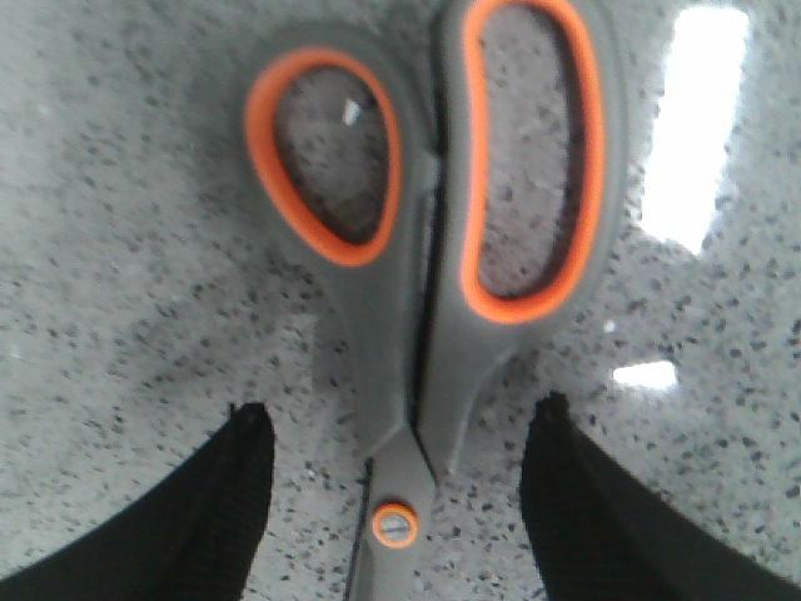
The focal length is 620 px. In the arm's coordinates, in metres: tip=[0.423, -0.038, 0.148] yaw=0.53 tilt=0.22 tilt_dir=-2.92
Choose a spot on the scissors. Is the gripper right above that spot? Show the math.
Scissors: at (426, 249)
Where the gripper would land: (414, 408)
Gap right in the image ≈ 0.000 m
Gap up in the image ≈ 0.034 m
Image right, in the arm's axes = (cos(yaw), sin(yaw)) = (cos(0.53), sin(0.53)) = (0.863, 0.506)
Image up, in the arm's axes = (-sin(yaw), cos(yaw)) = (-0.506, 0.863)
Move = gap right × image right + gap up × image up = 0.000 × (0.863, 0.506) + 0.034 × (-0.506, 0.863) = (-0.017, 0.029) m
Goal = tip + move = (0.423, -0.038) + (-0.017, 0.029) = (0.406, -0.009) m
Length of the move = √((-0.017)² + 0.029²) = 0.034 m
Lined up (within 0.02 m)? 0.034 ≥ 0.02, so no
